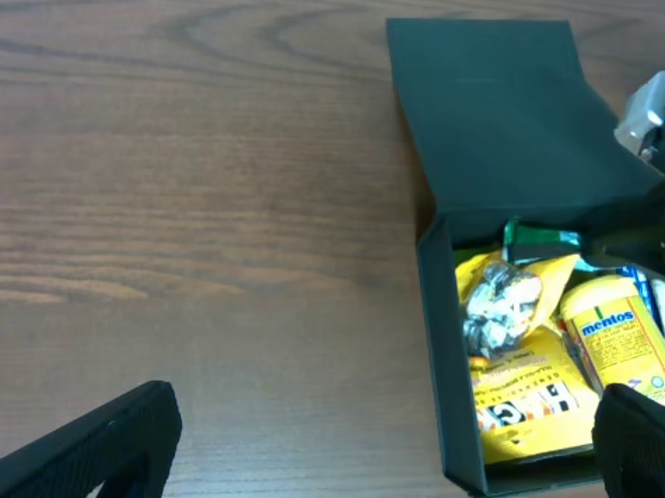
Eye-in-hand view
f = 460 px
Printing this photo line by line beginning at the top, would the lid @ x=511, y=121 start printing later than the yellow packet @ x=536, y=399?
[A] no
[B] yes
A

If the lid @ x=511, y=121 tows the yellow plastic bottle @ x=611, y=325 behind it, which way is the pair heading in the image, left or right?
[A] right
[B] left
B

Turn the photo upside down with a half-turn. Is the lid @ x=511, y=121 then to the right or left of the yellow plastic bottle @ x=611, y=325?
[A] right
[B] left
A

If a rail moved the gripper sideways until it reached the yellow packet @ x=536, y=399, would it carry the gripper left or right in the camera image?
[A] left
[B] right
B

